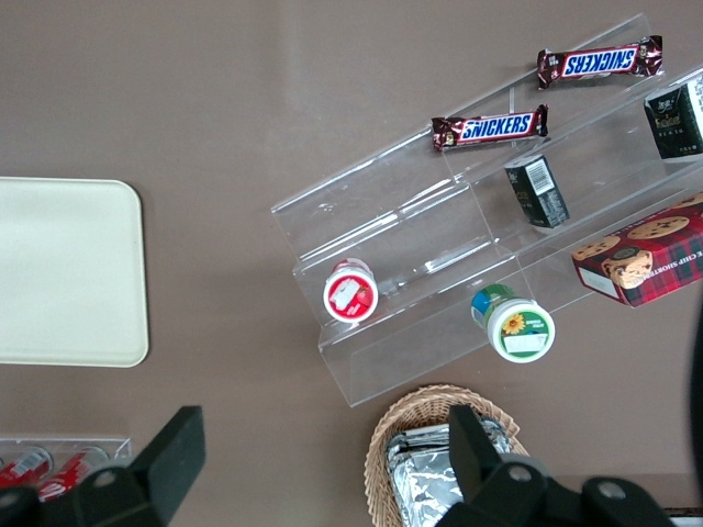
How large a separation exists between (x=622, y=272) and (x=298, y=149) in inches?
15.10

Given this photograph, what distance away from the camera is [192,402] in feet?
2.035

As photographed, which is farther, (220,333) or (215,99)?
(220,333)

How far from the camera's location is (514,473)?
0.328ft

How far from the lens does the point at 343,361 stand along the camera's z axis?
1.867 ft

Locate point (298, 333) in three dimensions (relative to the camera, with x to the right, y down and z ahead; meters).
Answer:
(-0.083, 0.101, 0.601)

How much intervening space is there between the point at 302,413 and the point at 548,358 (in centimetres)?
35.2

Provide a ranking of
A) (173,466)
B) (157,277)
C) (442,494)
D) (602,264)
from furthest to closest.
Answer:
(157,277) → (442,494) → (602,264) → (173,466)

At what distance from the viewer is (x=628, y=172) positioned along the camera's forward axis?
0.551 meters

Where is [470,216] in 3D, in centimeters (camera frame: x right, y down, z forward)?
(14.7, -5.7, 57.1)

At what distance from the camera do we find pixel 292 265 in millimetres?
580

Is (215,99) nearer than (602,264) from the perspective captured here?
No

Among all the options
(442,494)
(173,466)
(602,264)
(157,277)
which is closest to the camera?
(173,466)

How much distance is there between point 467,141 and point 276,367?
0.391m

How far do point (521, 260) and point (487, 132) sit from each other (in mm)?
162

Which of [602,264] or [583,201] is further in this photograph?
[583,201]

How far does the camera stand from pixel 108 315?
1.971 ft

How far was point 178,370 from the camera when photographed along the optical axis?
24.17 inches

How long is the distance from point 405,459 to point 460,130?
41.1cm

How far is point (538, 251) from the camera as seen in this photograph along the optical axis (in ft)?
1.807

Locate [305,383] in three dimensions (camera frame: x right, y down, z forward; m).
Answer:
(-0.074, 0.174, 0.614)

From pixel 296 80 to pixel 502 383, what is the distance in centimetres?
48.9

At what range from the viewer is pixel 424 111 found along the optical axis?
545 mm
